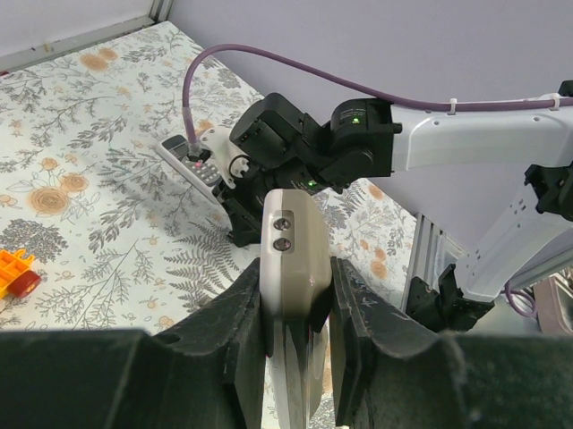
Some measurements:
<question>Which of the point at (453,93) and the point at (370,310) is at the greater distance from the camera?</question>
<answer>point at (453,93)</answer>
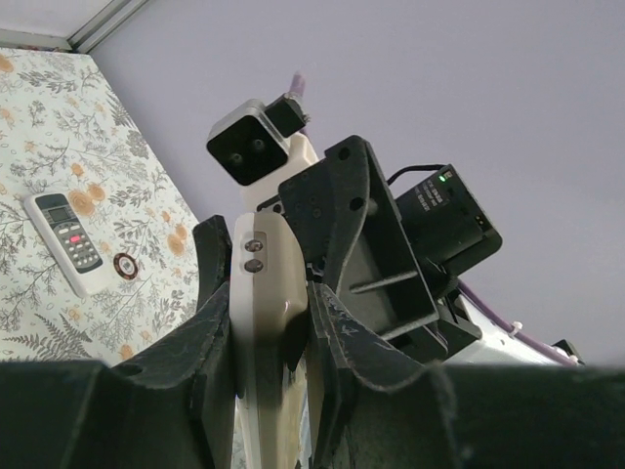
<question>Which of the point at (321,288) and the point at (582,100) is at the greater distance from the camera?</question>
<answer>point at (582,100)</answer>
